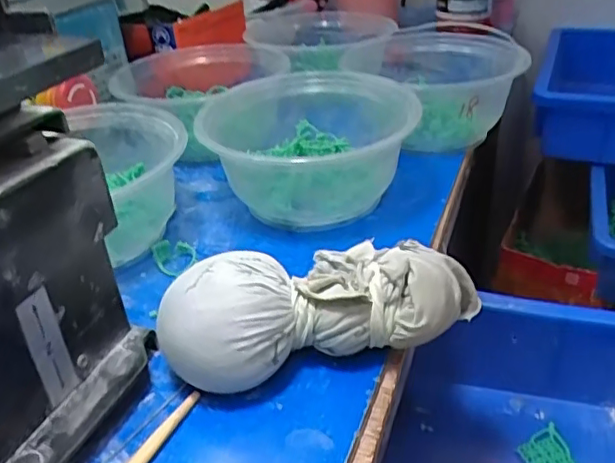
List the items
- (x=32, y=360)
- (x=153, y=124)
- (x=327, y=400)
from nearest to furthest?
(x=32, y=360) → (x=327, y=400) → (x=153, y=124)

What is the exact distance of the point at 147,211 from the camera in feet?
1.114

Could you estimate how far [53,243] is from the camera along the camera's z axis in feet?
0.708

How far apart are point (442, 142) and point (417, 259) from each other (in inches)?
7.91

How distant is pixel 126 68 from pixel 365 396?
0.341 metres

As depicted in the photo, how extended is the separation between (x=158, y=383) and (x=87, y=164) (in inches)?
4.03

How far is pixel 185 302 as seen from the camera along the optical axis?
24.2cm

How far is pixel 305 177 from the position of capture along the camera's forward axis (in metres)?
0.326

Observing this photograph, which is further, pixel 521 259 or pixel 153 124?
pixel 521 259

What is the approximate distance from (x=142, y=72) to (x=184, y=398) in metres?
0.358

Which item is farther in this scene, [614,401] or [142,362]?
[614,401]

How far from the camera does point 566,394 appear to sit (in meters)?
0.398

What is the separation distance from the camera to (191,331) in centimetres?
23.8

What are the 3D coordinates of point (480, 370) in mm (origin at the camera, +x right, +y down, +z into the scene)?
(119, 96, 407)

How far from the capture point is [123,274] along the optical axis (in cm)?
33.4

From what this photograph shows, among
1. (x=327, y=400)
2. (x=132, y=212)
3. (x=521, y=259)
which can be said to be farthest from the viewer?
(x=521, y=259)

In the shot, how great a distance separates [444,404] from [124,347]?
231 millimetres

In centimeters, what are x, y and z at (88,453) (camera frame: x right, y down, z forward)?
(-8.7, 8.8, 23.5)

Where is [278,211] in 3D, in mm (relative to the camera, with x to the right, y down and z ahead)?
(-17, -12, 354)

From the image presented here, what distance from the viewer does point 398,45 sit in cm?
51.3

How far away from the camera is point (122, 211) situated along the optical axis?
1.097ft

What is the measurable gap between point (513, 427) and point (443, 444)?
0.159 ft

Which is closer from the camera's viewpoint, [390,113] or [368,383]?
[368,383]
